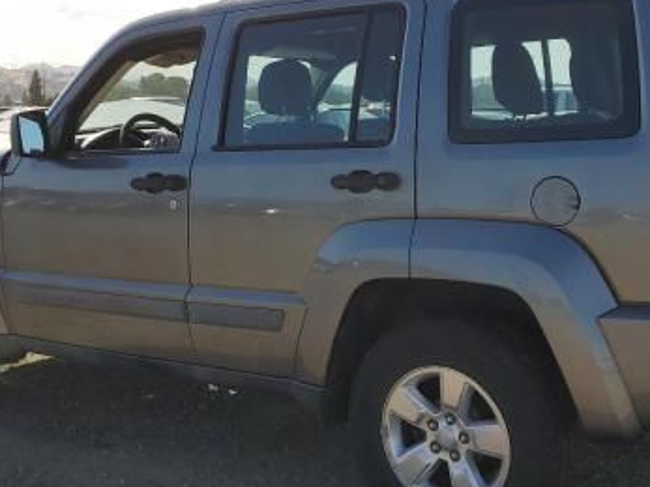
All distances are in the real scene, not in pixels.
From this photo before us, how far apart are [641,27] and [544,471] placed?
1.46 meters

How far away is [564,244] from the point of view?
9.61ft

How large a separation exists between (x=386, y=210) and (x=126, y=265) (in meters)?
1.34

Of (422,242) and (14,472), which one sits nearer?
(422,242)

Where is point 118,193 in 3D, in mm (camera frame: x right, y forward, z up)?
(-859, 4118, 210)

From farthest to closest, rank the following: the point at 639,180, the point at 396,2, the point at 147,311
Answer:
the point at 147,311 > the point at 396,2 > the point at 639,180

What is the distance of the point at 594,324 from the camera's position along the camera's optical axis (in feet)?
9.48

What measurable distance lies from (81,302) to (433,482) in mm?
1810

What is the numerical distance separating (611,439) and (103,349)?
7.59ft

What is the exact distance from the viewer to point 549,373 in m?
3.17

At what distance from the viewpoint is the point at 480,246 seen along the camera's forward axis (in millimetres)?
3052

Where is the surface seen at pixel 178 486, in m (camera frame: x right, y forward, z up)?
(-0.60, 4.05, -1.00)

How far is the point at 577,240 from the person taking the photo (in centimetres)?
292

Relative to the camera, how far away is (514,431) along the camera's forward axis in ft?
10.2

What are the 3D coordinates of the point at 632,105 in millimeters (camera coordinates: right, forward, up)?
(949, 2870, 426)

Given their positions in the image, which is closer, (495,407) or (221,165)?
(495,407)

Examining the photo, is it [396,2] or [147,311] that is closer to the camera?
[396,2]

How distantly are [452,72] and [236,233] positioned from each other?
106cm

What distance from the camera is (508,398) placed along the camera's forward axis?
3.10m

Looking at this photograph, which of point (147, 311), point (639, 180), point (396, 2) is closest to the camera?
point (639, 180)

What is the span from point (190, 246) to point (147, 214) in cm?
27

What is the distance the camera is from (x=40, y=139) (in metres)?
4.40

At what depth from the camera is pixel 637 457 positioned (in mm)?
4086
